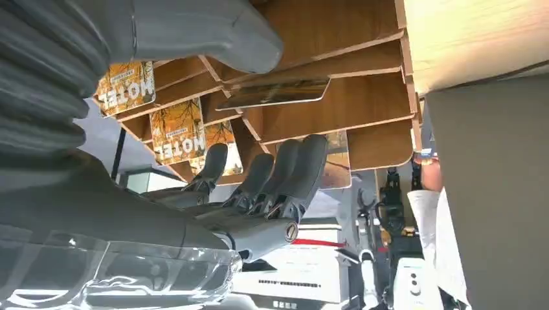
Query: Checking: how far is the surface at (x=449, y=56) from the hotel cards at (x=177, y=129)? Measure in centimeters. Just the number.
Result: 26.7
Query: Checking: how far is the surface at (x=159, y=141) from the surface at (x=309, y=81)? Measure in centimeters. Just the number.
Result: 13.2
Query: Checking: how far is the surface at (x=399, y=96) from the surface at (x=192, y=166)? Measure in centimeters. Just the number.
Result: 17.7
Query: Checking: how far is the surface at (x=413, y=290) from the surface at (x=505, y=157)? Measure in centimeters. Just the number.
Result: 182.7
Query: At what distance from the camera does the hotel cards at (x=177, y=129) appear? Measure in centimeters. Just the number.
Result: 20.9
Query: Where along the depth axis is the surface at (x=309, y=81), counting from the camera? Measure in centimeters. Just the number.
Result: 15.0
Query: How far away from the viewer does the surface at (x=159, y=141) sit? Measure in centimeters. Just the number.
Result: 21.8
